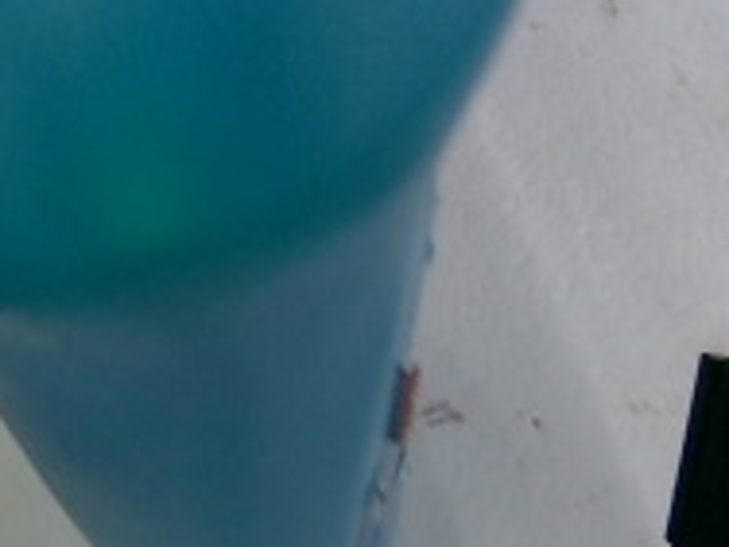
**Question:** Guess how far the point at <478, 195> is from the lens. (in inches)
**Answer:** 9.2in

**Question:** In this picture, how far from the camera is the point at <715, 545>? (in inches)
**Answer:** 3.9in

**Question:** What distance is the point at <618, 393> from the camera at? (in inches)
**Answer:** 8.1in

**Question:** How far back from the lens is the point at <684, 137>? (in inches)
**Answer:** 9.6in

**Question:** What's the camera's distance to the point at <684, 529>? (in inches)
**Answer:** 4.1in

**Question:** Compute the depth of the point at <13, 502> in camera coordinates. (in inches)
**Answer:** 7.2in

**Question:** Is distance camera to the point at <703, 254> smaller than 5.8in? Yes or no?
**Answer:** no

